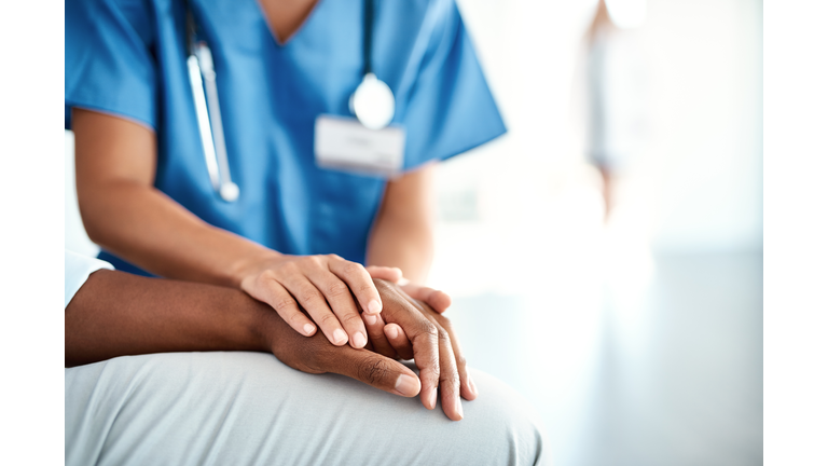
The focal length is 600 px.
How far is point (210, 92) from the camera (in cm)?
53.2
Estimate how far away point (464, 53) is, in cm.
63.5
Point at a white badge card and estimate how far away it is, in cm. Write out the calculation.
Pixel: (358, 147)
Opposite edges: (314, 137), (402, 155)
Span in the image = sqrt((402 - 314)**2 + (155 - 137)**2) = 90 px
Actual span ~ 8.8 cm
Distance = focal length * actual span / span in the image = 600 * 8.8 / 90 = 58.7 cm
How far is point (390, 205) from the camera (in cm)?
64.1
